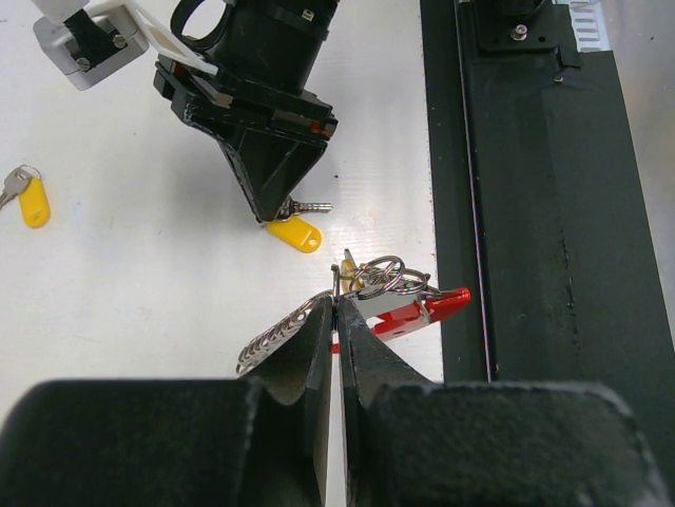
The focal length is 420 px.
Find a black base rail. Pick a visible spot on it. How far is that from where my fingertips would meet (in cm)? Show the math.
Where the fingertips would meet: pixel (335, 308), depth ≈ 14.9 cm
Black base rail: pixel (548, 211), depth ≈ 32.7 cm
Ahead = object depth − fingertip depth = 32.7 − 14.9 = 17.8 cm
Right of the fingertips ≈ 16.8 cm
Down from the fingertips ≈ -5.5 cm
Distance = √(ahead² + right² + down²) = √(17.8² + 16.8² + (-5.5)²) = 25.1 cm
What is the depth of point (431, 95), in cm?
36.7
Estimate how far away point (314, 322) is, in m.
0.118
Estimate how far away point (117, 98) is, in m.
0.375
